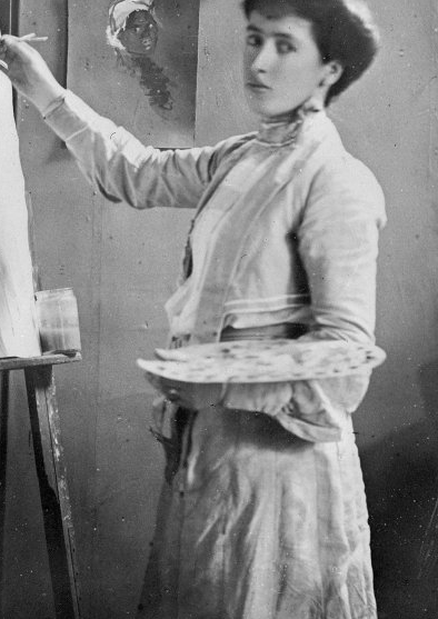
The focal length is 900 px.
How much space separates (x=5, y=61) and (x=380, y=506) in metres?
1.14

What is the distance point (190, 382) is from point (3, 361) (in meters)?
0.35

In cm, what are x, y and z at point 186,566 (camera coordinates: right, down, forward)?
(-6, 47, 172)

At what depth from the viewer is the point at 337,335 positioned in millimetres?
1669

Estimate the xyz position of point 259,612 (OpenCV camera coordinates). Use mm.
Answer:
(72, 547, 1690)

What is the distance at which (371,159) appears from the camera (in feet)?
5.77

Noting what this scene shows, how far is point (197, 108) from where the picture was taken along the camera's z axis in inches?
67.4

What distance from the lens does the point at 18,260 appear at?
5.44 ft

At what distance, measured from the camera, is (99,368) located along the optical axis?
1761mm

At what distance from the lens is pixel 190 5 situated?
1.69m

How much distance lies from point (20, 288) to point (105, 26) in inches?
20.7

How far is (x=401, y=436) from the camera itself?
6.03 ft

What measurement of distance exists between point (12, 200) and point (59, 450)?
0.48 metres

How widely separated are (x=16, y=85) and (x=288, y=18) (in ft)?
1.75

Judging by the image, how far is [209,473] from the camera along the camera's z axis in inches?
66.7

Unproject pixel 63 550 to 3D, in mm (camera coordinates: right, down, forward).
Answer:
(-289, 447, 1710)

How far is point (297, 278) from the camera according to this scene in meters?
1.63

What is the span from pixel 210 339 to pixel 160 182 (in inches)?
12.5
